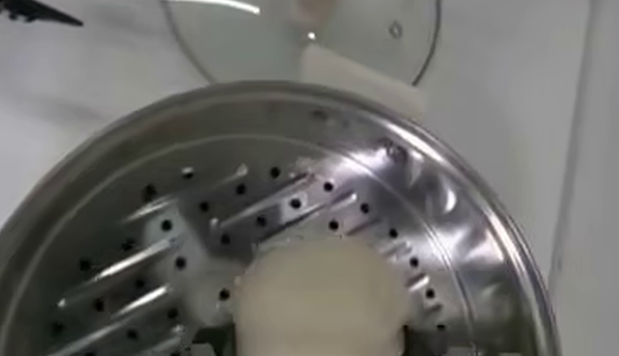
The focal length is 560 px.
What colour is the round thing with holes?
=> Shiny silver
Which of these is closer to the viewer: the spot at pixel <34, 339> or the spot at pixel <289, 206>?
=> spot at pixel <34, 339>
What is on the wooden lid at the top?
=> The lid at the top isn't wooden; it's see-through, like glass.
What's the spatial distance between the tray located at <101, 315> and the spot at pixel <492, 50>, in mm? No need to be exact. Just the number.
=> 483
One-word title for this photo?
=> Steamer
